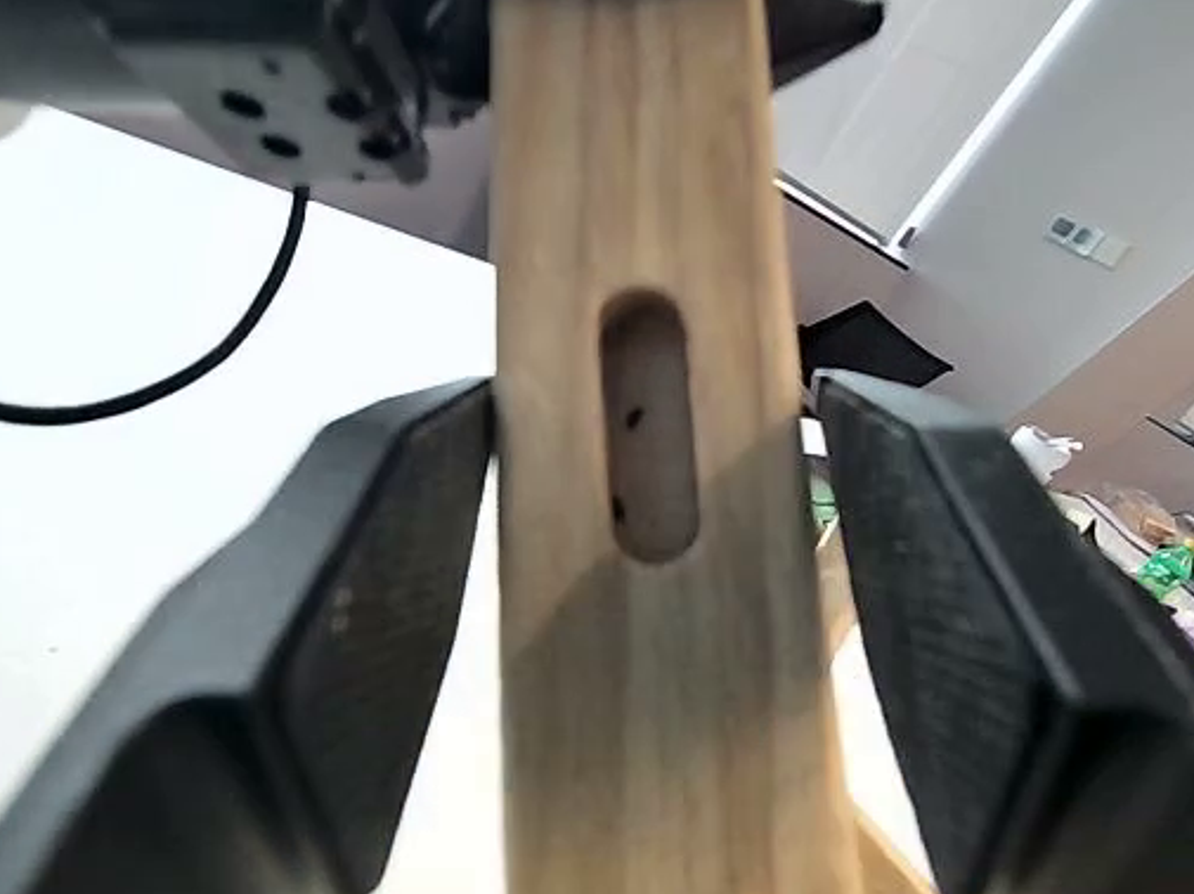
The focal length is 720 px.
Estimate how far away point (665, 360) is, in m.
0.099
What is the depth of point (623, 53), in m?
0.108
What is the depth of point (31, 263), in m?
0.445
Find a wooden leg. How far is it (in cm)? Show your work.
Position in the image: (670, 729)
Edge pixels: (502, 441), (795, 434)
Size in the image = sqrt((795 - 502)^2 + (441 - 434)^2) = 293 px
Real size: about 3.8 cm
Depth = focal length * real size / size in the image = 720 * 3.8 / 293 = 9.3 cm
